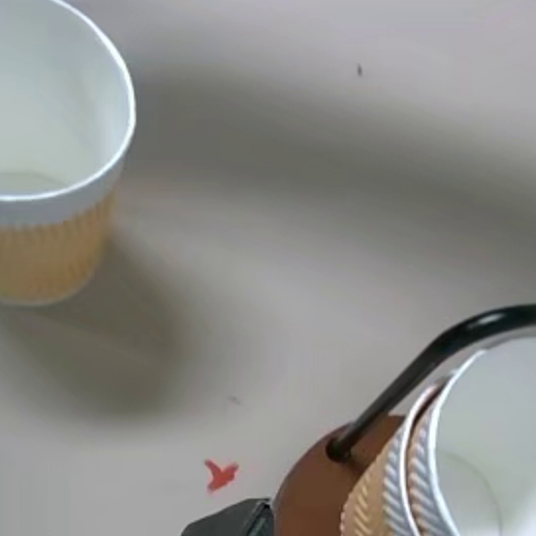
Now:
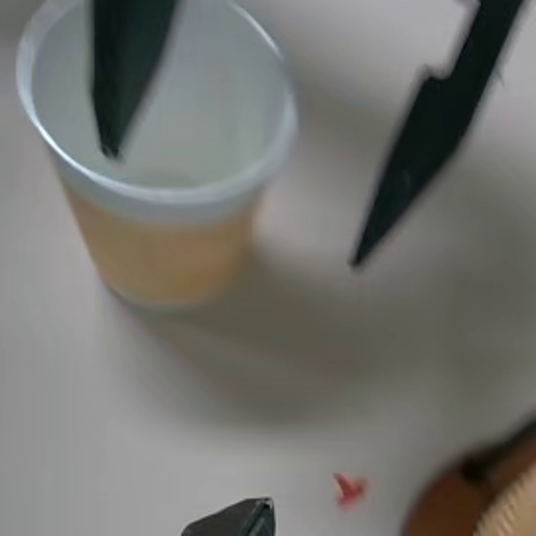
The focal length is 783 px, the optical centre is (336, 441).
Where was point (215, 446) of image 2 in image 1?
[84, 439]
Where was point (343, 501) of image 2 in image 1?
[214, 486]
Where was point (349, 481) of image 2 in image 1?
[220, 466]
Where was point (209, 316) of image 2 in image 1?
[73, 311]
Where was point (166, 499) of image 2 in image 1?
[36, 494]
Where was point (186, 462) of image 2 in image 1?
[55, 456]
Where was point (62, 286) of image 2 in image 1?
out of view
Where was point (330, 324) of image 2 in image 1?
[195, 314]
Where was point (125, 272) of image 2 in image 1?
out of view
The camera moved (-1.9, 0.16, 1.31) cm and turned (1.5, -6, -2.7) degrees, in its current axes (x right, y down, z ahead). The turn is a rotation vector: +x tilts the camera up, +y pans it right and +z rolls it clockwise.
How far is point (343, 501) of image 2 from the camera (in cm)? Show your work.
In image 1: (214, 486)
Lens distortion: small
Without the rotation = (214, 486) rotated by (-1.5, 6, 2.7) degrees = (294, 502)
Parallax in x = 294 - 343 = -49 px
Pixels from centre = 294 - 336 = -42 px
Depth = (focal length · move right - pixels from centre · move ahead) / parallax = (783 · (-1.9) - (-42) · 1.31) / (-49) = (-1487.7 - (-55.02)) / (-49) = -1432.68 / (-49) = 29.2 cm
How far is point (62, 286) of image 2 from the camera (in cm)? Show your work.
In image 1: out of view, so can't triangulate
Depth ≈ 28.6 cm
